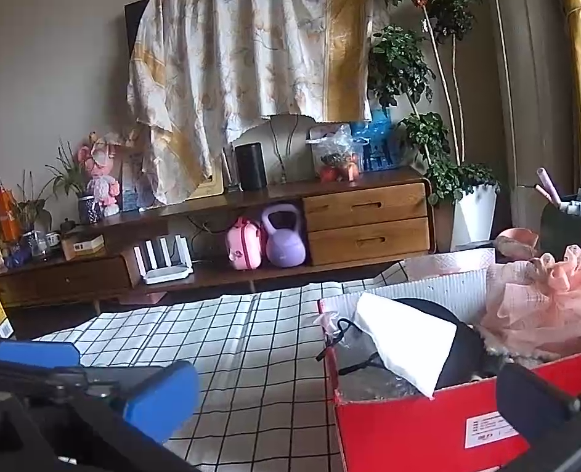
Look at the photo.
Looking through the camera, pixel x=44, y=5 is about 208.0 cm away.
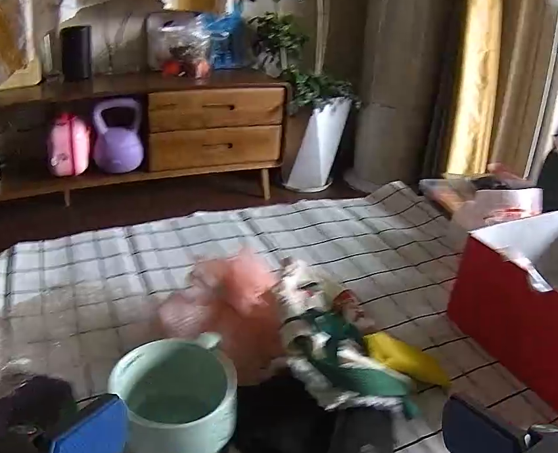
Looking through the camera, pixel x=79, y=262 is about 58.6 cm away.
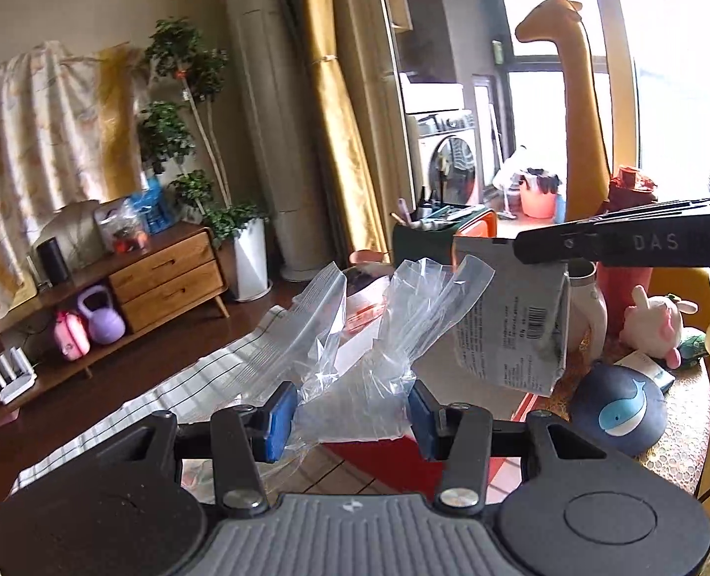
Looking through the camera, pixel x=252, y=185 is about 189.5 cm away.
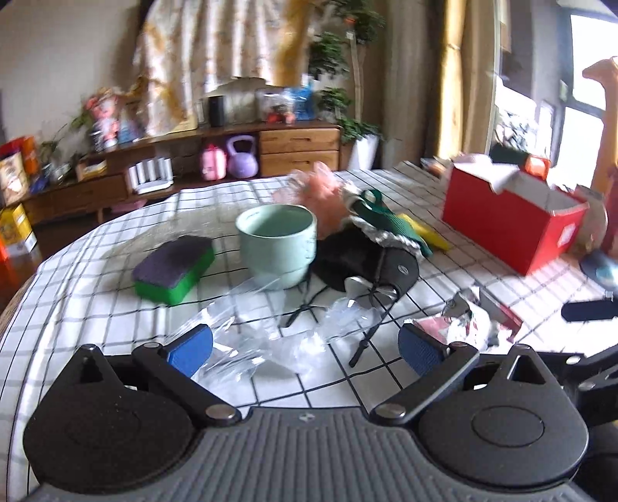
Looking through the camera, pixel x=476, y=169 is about 48.3 cm away.
